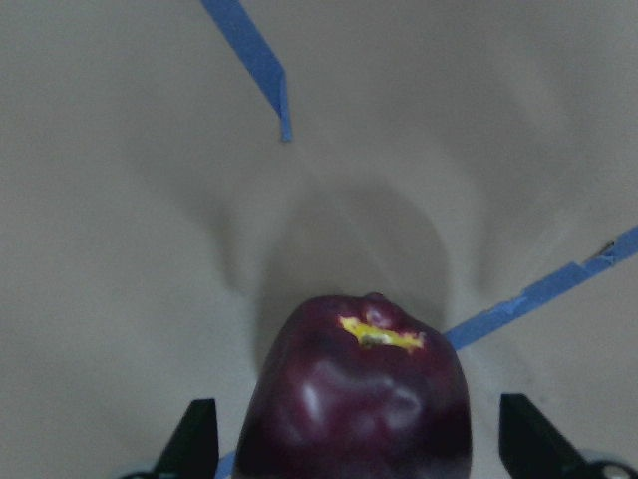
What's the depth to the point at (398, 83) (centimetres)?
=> Roughly 15.0 centimetres.
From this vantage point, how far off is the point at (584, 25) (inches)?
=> Roughly 5.6 inches.
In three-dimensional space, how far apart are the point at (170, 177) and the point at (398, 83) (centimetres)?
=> Roughly 8.3 centimetres.
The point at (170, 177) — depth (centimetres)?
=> Roughly 16.2 centimetres.
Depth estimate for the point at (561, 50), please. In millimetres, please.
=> Roughly 146 millimetres.
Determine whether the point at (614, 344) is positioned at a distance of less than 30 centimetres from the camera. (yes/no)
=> Yes.
